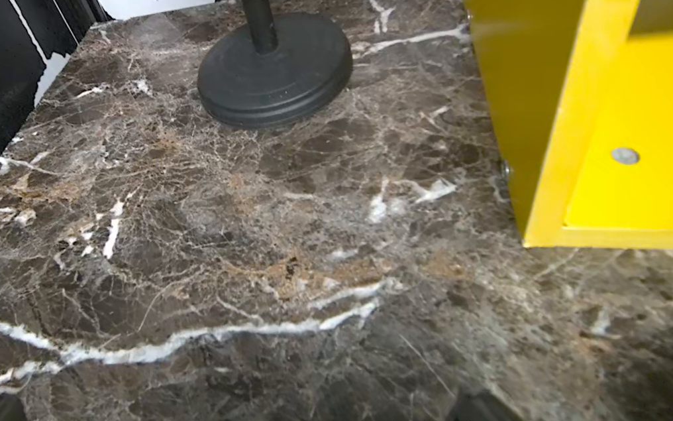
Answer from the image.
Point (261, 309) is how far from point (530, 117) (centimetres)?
13.2
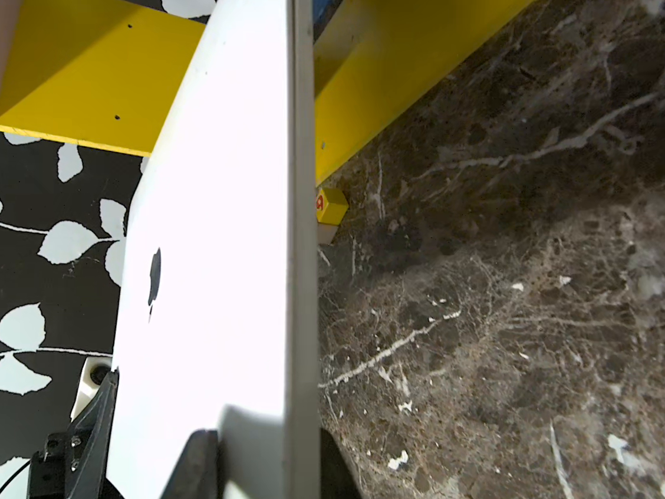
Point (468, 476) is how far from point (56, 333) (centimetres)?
69.4
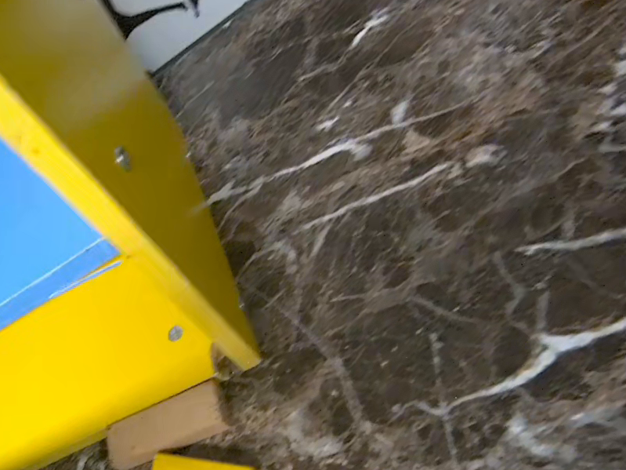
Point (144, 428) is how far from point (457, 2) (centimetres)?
30.6
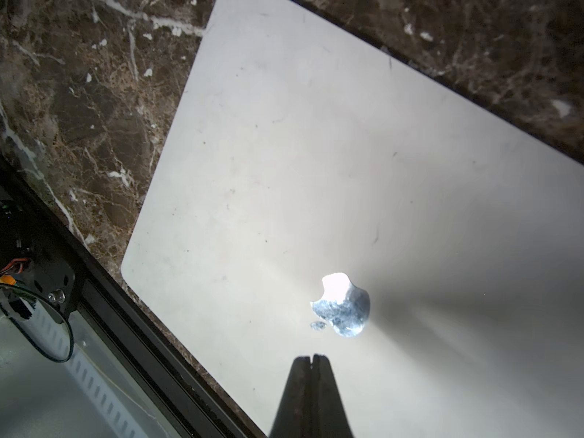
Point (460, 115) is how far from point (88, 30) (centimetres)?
28.0
